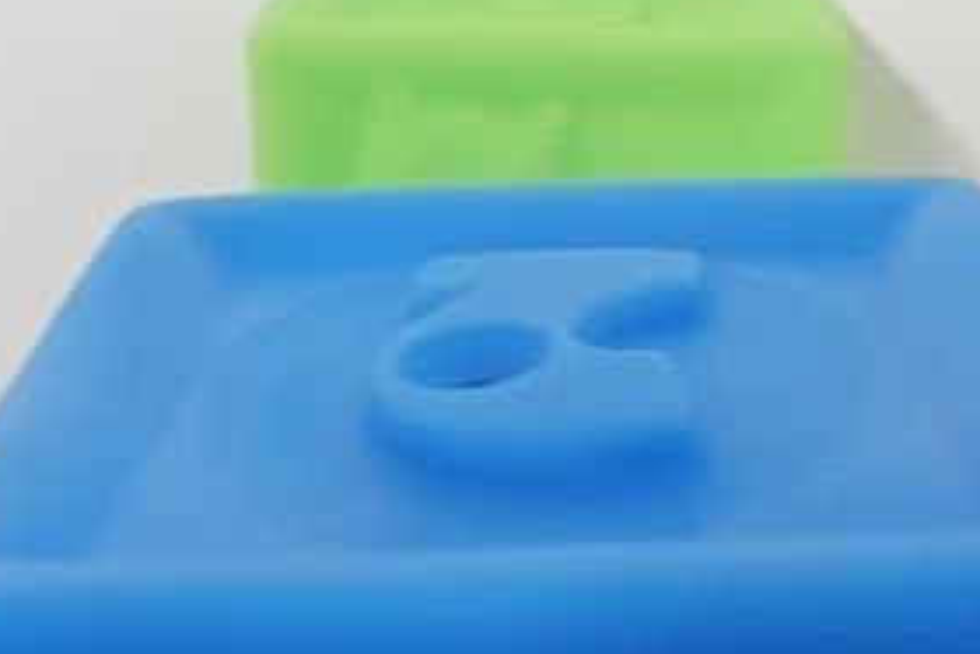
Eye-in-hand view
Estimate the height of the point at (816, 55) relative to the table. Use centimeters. Its height is 5 centimeters.
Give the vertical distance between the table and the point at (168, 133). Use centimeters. Its height is 0 centimeters.
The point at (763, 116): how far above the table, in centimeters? It's 5 centimeters up.
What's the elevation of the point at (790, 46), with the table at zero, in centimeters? Its height is 5 centimeters.
